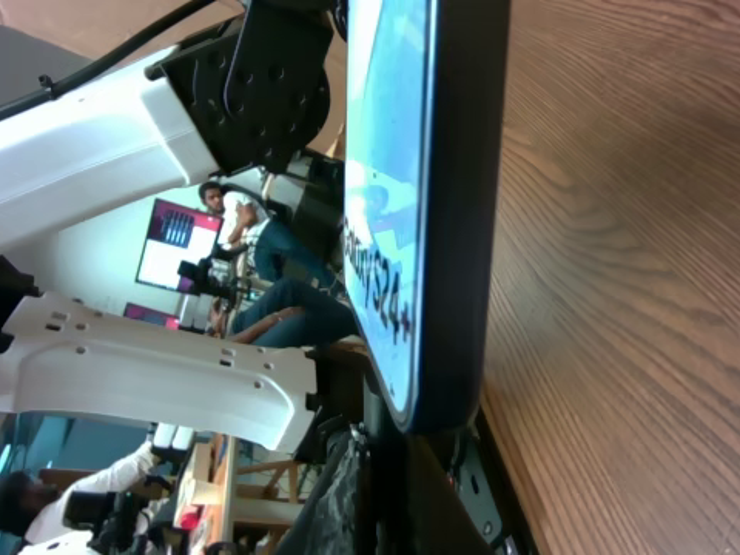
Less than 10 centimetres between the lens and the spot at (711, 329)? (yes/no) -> no
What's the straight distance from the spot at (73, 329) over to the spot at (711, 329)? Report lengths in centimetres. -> 38.3 centimetres or so.
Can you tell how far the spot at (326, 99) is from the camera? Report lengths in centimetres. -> Maybe 23.2 centimetres.
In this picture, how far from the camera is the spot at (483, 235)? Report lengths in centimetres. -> About 4.8 centimetres.
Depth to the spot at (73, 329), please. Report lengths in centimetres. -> It's roughly 32.1 centimetres from the lens.
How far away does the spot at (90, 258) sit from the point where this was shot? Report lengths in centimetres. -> Approximately 348.6 centimetres.
